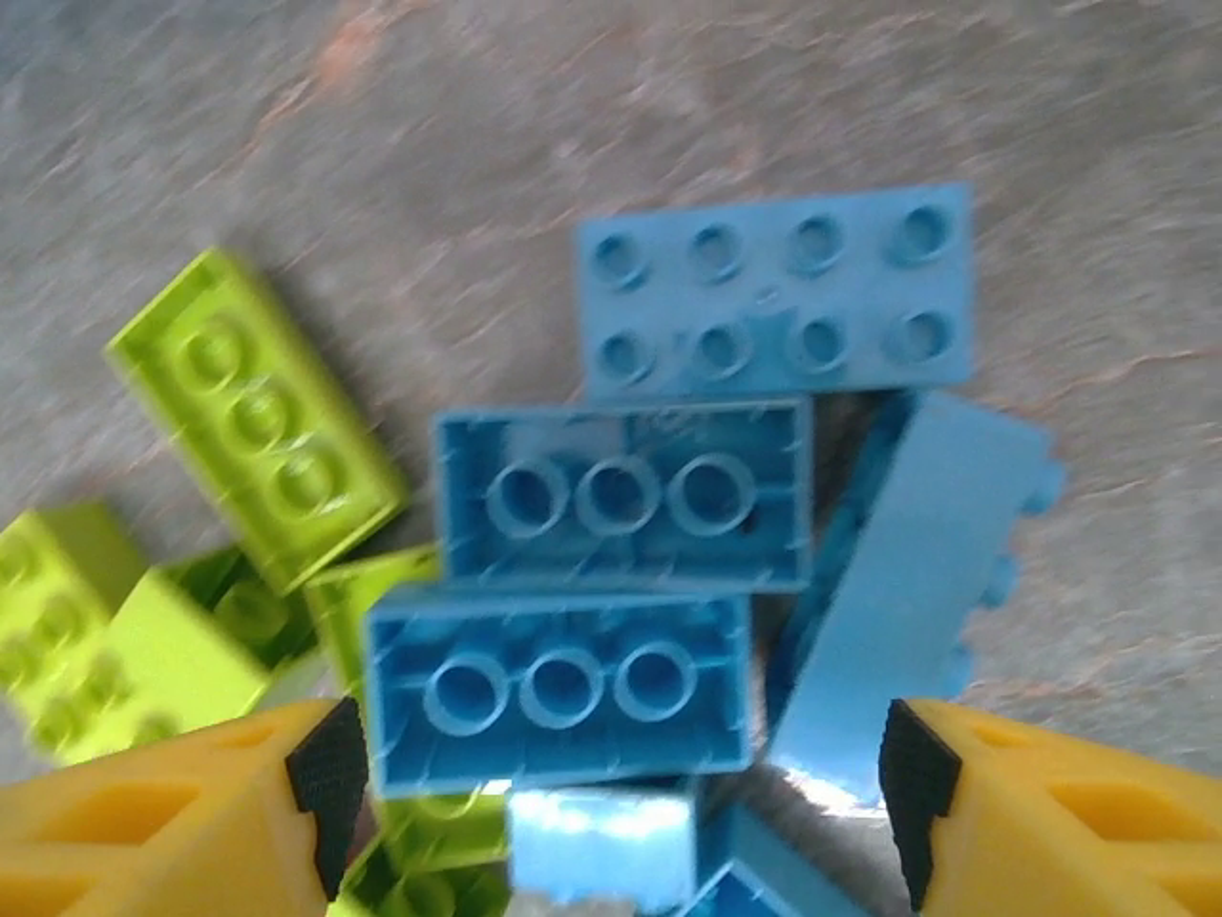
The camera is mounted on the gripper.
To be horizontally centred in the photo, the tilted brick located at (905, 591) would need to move left.
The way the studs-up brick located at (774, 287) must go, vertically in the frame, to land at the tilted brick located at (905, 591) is down.
